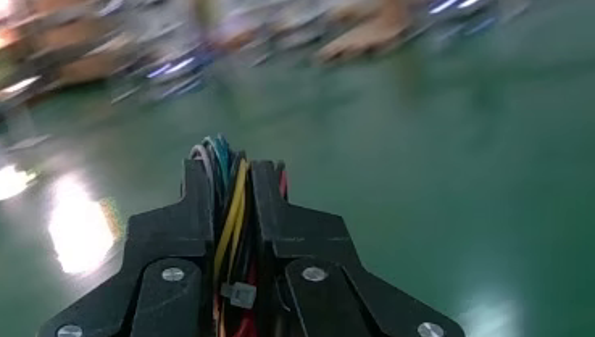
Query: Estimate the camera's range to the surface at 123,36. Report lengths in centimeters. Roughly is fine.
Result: Roughly 727 cm.
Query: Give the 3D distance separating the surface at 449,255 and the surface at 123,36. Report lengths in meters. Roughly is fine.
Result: The distance is about 5.26 m.
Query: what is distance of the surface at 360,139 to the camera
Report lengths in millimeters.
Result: 4545 mm.
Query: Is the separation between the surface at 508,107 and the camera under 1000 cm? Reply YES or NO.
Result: YES.
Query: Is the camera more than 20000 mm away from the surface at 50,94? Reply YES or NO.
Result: NO.
